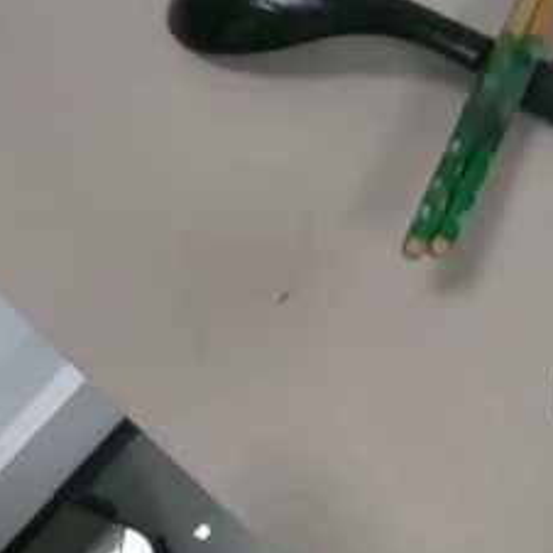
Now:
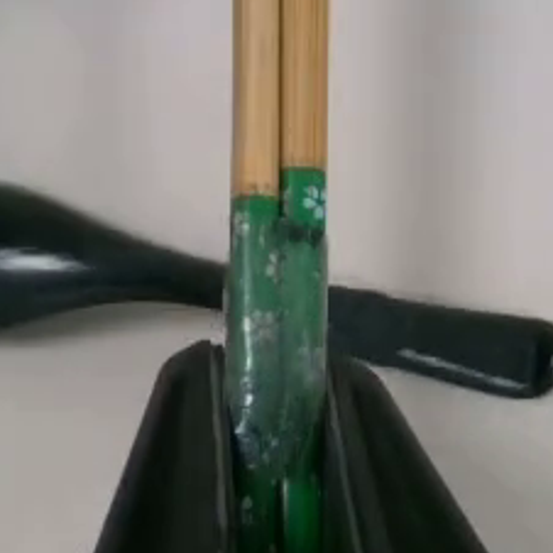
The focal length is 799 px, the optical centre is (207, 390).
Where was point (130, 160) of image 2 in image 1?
out of view
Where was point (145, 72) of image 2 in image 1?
out of view
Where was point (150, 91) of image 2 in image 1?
out of view
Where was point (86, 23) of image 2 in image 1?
out of view
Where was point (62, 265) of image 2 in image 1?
out of view
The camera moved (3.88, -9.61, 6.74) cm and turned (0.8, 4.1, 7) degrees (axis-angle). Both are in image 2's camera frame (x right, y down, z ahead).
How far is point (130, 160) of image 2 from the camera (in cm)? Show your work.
In image 1: out of view, so can't triangulate
Estimated depth ~ 23.2 cm
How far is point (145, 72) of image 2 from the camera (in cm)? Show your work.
In image 1: out of view, so can't triangulate
Estimated depth ~ 23.9 cm
